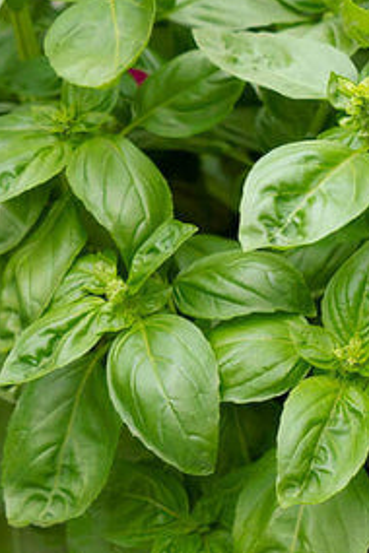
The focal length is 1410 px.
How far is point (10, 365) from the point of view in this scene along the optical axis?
71 centimetres

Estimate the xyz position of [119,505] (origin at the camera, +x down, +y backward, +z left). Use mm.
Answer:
(131, -810, 37)

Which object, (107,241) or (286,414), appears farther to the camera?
(107,241)

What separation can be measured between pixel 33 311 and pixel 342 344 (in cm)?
17

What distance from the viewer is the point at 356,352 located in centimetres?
70

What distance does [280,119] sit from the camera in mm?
832

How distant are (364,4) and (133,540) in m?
0.35

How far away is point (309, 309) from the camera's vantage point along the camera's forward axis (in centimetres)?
74

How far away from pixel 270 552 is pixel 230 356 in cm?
10

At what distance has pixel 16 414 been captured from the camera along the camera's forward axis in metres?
0.76

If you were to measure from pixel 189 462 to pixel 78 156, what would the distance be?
18cm

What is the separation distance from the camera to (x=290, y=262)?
2.46ft

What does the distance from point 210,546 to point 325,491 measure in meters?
0.14

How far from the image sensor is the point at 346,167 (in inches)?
27.0

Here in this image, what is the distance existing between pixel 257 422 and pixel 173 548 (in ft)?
0.29

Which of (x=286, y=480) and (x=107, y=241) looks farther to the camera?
(x=107, y=241)

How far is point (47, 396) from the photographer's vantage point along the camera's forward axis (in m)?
0.76

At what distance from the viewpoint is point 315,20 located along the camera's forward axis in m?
0.86

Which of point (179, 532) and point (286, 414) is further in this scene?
point (179, 532)

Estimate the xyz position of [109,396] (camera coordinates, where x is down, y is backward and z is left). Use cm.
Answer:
(6, -74, 4)

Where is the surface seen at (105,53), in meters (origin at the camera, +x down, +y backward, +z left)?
(-0.12, -0.73, 0.04)
